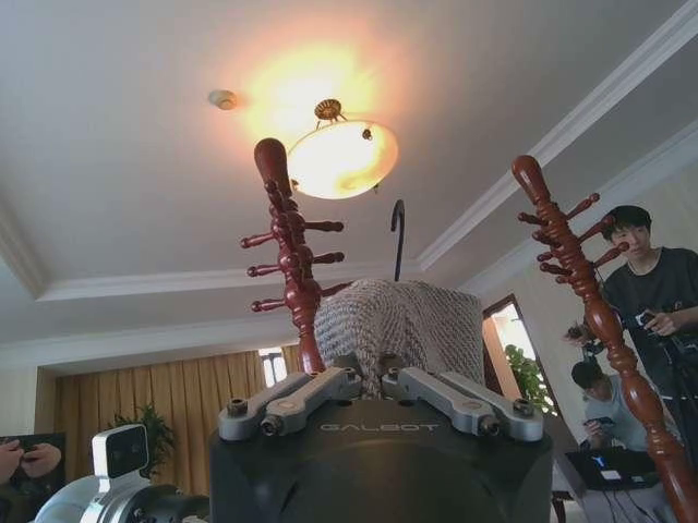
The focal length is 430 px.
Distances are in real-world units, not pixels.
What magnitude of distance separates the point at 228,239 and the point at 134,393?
2.571 m

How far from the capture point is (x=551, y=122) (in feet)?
9.276

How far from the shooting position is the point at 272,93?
211.1cm

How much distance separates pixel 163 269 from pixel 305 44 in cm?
236.2

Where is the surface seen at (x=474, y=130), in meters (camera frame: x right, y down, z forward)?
(0.840, -0.864, 2.731)

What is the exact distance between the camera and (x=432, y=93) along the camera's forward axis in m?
2.335

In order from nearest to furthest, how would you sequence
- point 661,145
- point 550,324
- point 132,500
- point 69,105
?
point 132,500 → point 69,105 → point 661,145 → point 550,324

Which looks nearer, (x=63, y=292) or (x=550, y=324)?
(x=63, y=292)

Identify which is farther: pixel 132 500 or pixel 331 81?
pixel 331 81

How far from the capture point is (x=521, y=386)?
5.003 m

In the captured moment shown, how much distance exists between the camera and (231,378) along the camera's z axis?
16.808 ft

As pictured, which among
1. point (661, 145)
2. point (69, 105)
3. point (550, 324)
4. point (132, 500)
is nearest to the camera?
point (132, 500)

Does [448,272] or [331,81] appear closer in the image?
[331,81]

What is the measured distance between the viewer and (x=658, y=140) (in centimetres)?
312.9

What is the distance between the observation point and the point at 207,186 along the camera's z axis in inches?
105.40

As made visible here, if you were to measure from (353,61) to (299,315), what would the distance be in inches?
60.33

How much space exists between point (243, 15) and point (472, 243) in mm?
3056

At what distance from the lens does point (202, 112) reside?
2.130 m

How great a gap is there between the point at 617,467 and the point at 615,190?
2.287 metres

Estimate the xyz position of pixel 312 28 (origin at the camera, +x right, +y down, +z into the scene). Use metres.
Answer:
(-0.135, -1.017, 1.827)

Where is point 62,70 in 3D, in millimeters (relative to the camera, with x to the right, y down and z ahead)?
(-1174, -814, 1767)

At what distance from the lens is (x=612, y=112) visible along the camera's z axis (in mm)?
2642

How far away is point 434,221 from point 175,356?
3190 millimetres
